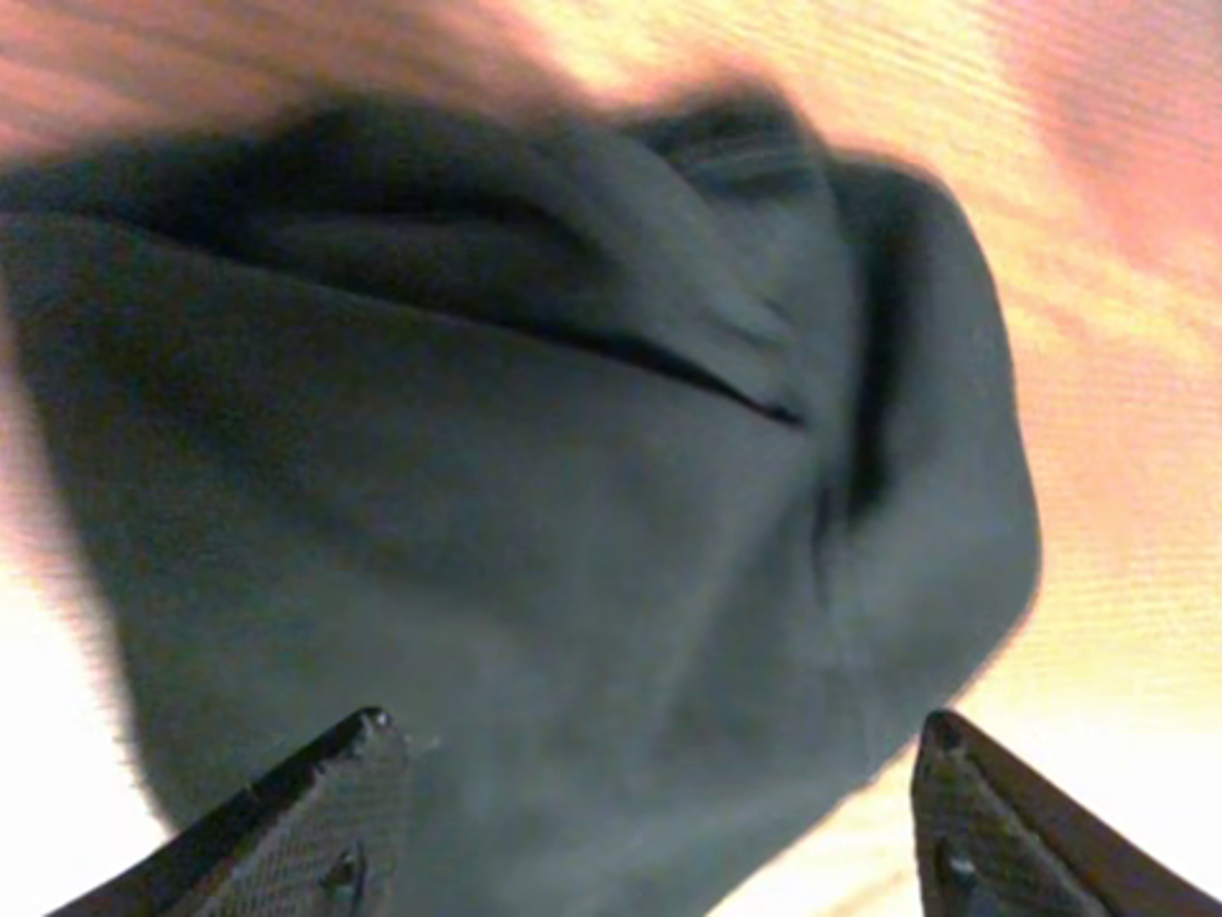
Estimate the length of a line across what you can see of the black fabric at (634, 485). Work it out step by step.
Real span: about 27.6 cm
Edge pixels: (106, 592), (1015, 408)
Span in pixels = sqrt((1015 - 106)^2 + (592 - 408)^2) = 927 px
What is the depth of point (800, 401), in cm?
25.7
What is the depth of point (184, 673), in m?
0.186
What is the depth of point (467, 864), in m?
0.211
